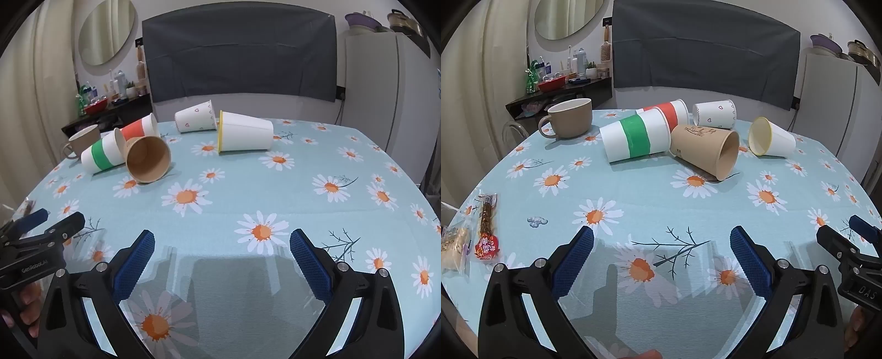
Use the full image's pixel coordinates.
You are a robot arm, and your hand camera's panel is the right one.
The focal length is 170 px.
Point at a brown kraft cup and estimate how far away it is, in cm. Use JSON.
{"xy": [706, 149], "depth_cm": 20.1}
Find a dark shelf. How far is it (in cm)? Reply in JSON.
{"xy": [557, 93], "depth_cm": 68.5}
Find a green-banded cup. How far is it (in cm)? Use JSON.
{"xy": [635, 137], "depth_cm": 22.3}
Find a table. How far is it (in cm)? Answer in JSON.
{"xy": [648, 199], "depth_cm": 19.6}
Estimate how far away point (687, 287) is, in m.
0.117
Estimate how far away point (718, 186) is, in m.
0.219
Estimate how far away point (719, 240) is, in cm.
15.4
